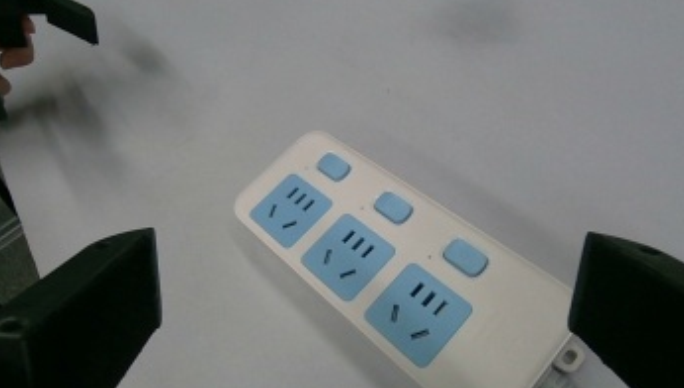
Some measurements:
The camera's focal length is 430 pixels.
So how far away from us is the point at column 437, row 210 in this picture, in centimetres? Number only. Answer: 20.6
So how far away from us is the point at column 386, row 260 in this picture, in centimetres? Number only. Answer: 19.8
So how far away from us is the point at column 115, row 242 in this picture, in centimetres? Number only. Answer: 8.1
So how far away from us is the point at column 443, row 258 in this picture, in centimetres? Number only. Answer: 19.3
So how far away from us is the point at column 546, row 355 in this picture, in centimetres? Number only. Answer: 16.4
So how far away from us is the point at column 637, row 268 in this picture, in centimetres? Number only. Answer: 7.8
